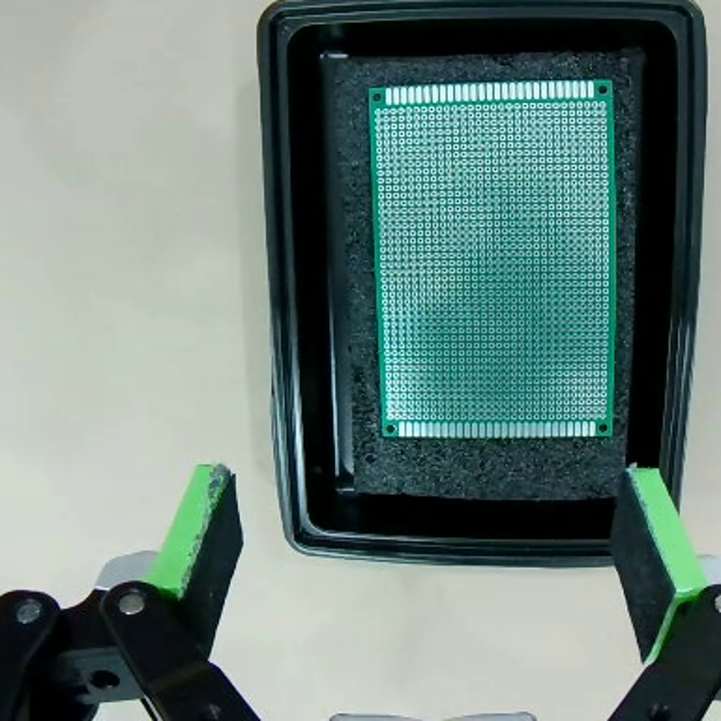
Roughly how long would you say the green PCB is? about 118 millimetres
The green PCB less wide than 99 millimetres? yes
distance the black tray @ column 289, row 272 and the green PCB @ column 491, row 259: about 65 millimetres
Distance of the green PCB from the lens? about 218 millimetres
